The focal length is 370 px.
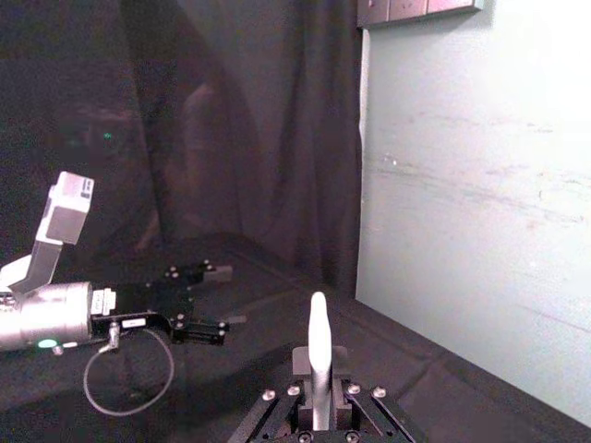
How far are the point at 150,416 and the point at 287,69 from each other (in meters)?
0.712

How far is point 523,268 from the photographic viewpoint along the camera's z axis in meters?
0.679

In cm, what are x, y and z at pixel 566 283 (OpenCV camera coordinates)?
(47.4, 10.7, 62.8)

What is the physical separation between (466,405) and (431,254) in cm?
45.6

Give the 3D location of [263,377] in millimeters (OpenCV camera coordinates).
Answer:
(-38, 190, 442)

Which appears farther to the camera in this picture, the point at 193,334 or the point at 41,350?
the point at 41,350

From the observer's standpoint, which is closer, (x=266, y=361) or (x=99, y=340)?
(x=99, y=340)

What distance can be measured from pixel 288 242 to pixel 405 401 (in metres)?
0.589

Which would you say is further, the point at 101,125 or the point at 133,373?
the point at 101,125

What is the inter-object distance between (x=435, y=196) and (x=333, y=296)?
345 mm

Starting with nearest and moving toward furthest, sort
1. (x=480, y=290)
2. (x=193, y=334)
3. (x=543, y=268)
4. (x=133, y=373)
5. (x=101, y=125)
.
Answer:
1. (x=193, y=334)
2. (x=133, y=373)
3. (x=543, y=268)
4. (x=101, y=125)
5. (x=480, y=290)

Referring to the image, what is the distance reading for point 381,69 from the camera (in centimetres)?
82.7

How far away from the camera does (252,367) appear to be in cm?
45.9

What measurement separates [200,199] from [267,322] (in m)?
0.412

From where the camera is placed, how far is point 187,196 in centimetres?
84.3

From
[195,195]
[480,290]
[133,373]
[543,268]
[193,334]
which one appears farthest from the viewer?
[195,195]

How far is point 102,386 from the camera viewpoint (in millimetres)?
425

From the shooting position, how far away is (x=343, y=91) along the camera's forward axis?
845 millimetres

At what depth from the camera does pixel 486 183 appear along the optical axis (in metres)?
0.700

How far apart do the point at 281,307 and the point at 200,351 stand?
0.489ft

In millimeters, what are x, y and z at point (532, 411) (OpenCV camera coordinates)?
(260, 207, 394)

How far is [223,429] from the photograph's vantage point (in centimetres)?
37.5

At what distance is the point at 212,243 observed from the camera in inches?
33.57
